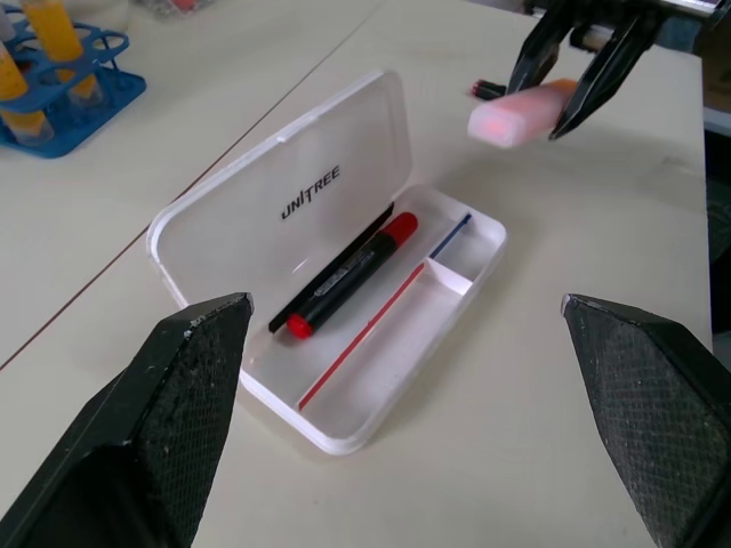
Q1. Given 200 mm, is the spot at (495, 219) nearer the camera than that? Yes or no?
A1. no

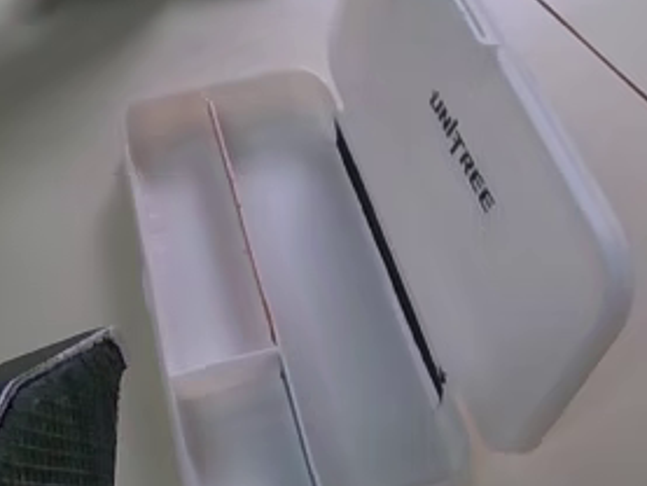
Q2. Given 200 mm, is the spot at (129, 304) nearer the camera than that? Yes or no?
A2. no

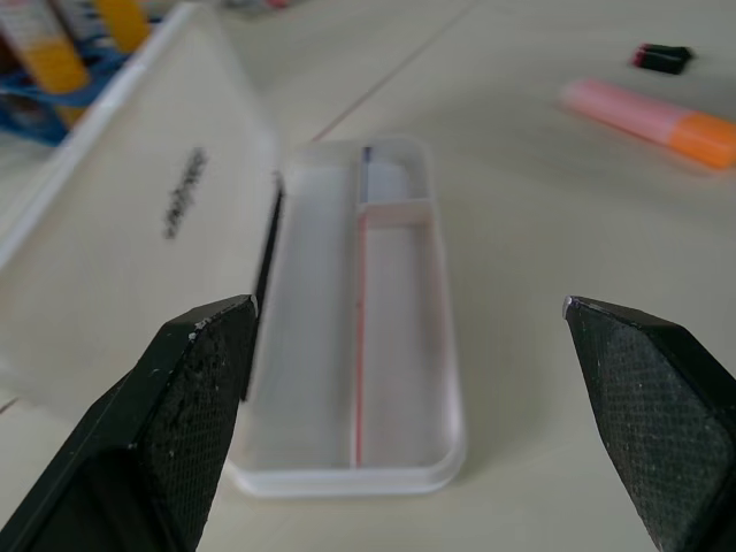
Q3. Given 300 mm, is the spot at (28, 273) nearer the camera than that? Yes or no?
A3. yes

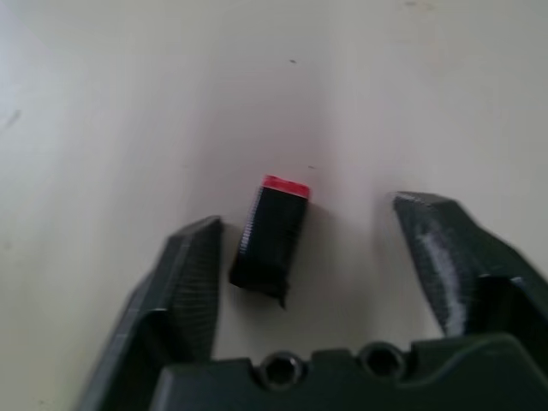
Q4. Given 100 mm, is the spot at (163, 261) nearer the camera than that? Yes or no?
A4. yes

